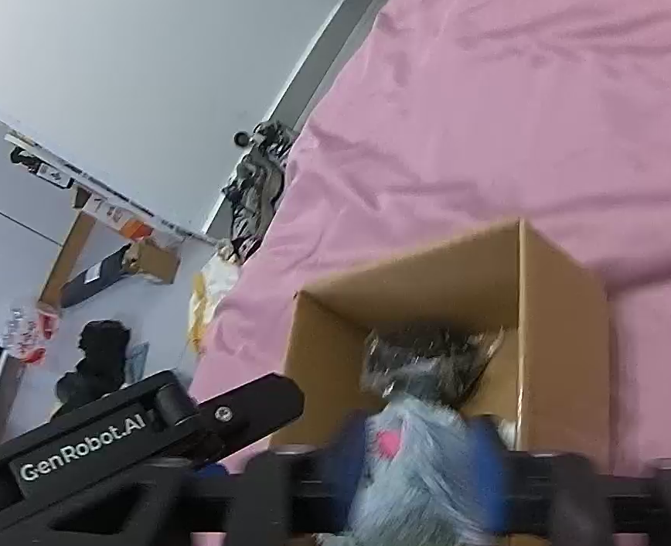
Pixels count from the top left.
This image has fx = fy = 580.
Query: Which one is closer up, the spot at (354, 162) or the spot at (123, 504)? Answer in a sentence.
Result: Between the spot at (123, 504) and the spot at (354, 162), the nearer to the camera turns out to be the spot at (123, 504).
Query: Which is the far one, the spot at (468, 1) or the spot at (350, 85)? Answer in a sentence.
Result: Comparing the spot at (350, 85) and the spot at (468, 1), the more distant object is the spot at (350, 85).
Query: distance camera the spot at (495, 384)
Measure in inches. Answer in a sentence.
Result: Judging by eye, the spot at (495, 384) is 12.2 inches from the camera.
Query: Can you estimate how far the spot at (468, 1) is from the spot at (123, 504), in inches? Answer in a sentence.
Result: Measured point to point, the spot at (123, 504) and the spot at (468, 1) are 19.7 inches apart.
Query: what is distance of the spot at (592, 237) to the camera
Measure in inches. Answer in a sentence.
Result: Along the camera's viewing axis, the spot at (592, 237) is 11.5 inches out.
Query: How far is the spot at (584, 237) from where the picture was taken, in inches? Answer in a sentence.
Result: The distance from the camera to the spot at (584, 237) is 11.6 inches.
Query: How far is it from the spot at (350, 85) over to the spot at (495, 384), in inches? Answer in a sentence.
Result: From the spot at (350, 85) to the spot at (495, 384) it is 13.6 inches.
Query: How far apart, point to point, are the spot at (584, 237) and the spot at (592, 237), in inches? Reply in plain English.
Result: Straight-line distance, the spot at (584, 237) to the spot at (592, 237): 0.2 inches.
